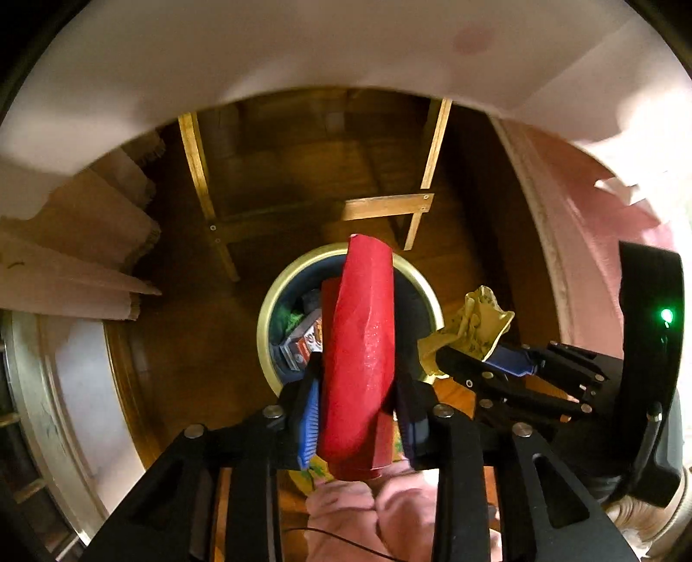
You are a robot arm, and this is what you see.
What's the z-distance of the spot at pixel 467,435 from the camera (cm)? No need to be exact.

6 cm

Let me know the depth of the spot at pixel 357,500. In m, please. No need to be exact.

0.38 m

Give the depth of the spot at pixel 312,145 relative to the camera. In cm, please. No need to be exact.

61 cm

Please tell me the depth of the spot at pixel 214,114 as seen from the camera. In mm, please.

558 mm

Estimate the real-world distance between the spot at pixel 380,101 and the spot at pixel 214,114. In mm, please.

514 mm

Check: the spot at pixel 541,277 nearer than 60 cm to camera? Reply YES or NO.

YES

